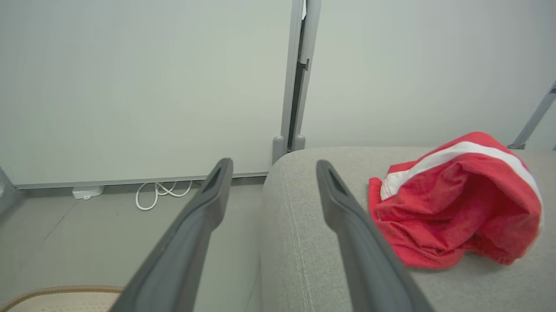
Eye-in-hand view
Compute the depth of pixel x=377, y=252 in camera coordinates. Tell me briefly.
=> The image puts pixel x=377, y=252 at a depth of 6.0 cm.
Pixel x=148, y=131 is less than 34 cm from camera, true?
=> No
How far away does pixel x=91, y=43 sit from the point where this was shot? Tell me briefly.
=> From the lens, pixel x=91, y=43 is about 50.9 cm away.
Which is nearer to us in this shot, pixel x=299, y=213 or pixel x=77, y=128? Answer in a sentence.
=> Of pixel x=299, y=213 and pixel x=77, y=128, nearest the camera position is pixel x=299, y=213.
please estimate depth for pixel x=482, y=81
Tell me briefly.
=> From the lens, pixel x=482, y=81 is about 75.6 cm away.
